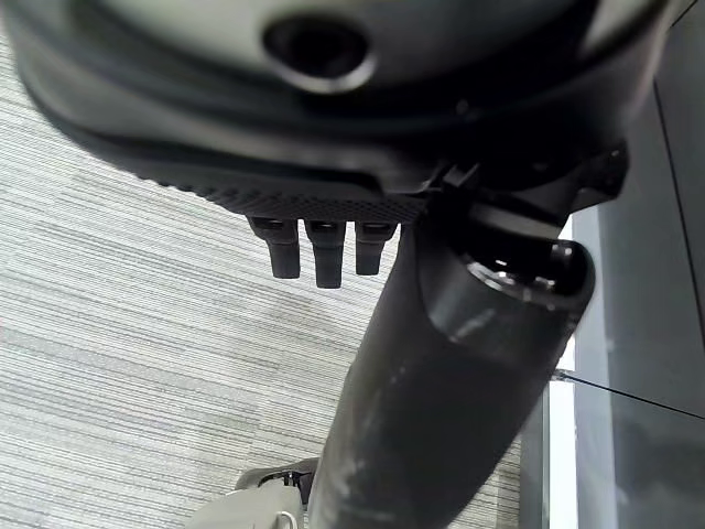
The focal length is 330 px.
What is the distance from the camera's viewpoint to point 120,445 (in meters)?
0.507

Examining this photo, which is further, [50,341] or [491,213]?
[50,341]

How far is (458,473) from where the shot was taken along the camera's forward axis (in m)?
0.088

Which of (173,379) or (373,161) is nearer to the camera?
(373,161)

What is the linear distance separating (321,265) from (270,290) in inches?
19.34

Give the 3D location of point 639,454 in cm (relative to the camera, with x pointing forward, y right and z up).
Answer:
(51.1, 42.0, -27.4)

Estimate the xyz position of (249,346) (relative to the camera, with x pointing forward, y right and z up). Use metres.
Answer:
(0.595, -0.212, -0.124)

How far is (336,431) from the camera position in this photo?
0.360 ft

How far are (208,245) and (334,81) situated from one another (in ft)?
2.150

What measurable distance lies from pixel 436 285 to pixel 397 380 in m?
0.027

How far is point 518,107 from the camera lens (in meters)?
0.054

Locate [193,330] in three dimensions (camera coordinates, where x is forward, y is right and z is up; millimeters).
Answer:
(582, -305, -92)

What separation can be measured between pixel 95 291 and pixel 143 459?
0.286 meters

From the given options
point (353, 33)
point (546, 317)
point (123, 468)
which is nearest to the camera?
point (353, 33)

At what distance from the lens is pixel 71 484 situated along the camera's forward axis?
1.566ft

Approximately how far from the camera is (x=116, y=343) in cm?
54.8

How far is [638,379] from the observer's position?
0.554 meters

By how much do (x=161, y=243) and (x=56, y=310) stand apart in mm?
188

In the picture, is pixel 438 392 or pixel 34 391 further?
pixel 34 391

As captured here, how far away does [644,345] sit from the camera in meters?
0.579

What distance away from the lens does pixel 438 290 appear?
74mm

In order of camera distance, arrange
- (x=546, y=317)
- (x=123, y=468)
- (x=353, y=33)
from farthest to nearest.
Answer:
(x=123, y=468), (x=546, y=317), (x=353, y=33)

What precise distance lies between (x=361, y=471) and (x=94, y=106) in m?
0.104
